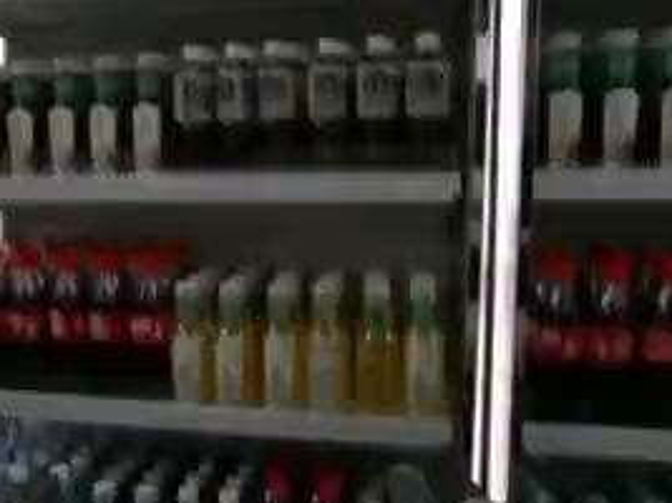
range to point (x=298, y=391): 4.2 ft
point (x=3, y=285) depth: 4.4 ft
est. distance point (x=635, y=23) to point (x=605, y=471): 2.4 ft
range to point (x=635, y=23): 4.9 ft
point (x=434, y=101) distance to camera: 4.2 ft
